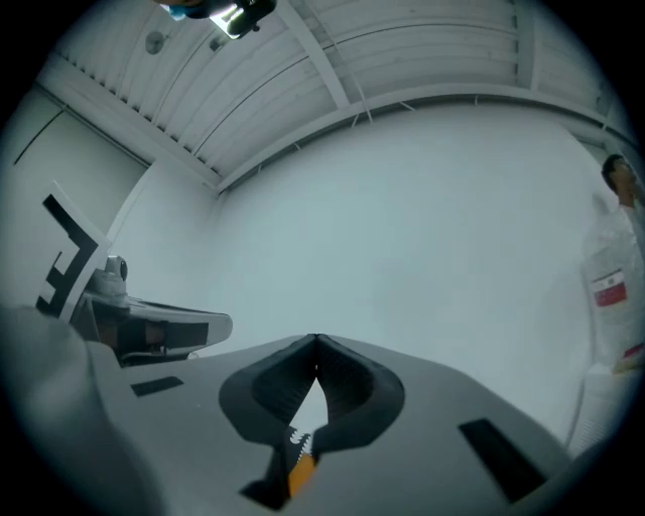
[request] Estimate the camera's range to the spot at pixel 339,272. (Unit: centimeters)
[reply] The depth is 63.6 cm.
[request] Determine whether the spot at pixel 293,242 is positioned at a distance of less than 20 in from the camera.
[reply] no
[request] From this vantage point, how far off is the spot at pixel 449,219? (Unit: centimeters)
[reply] It's 48.5 cm away.
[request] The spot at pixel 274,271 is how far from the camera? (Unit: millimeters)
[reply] The camera is 804 mm from the spot at pixel 274,271.
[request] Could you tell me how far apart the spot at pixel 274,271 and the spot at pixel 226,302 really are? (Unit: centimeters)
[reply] Around 45.7 cm, point to point.
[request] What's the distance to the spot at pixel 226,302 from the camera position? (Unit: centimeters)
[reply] 90.9 cm.
